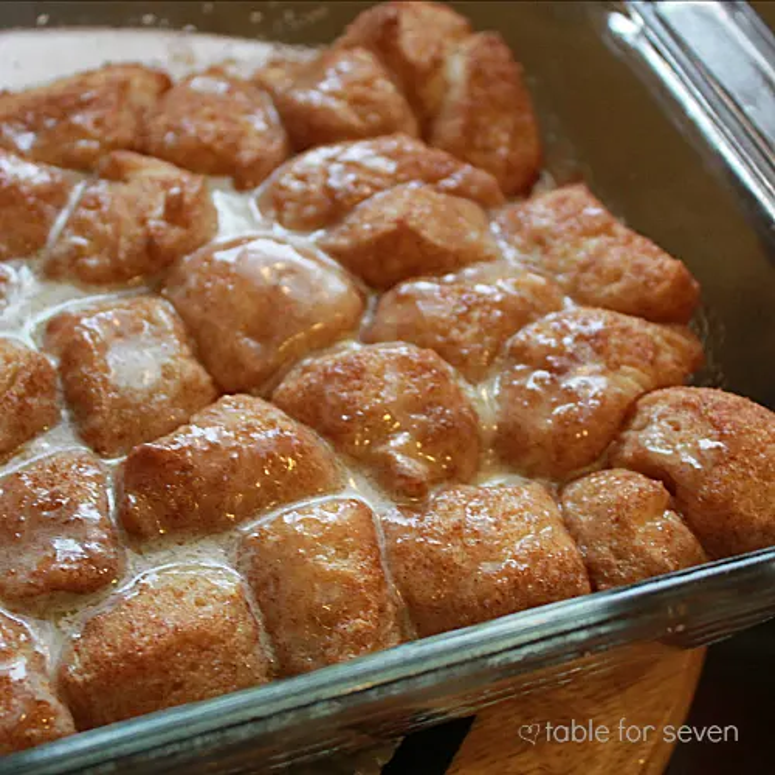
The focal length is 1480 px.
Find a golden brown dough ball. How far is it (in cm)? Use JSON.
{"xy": [365, 175], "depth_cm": 30.8}
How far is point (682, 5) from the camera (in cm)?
32.7
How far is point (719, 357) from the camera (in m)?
0.305
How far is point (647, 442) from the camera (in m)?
0.274
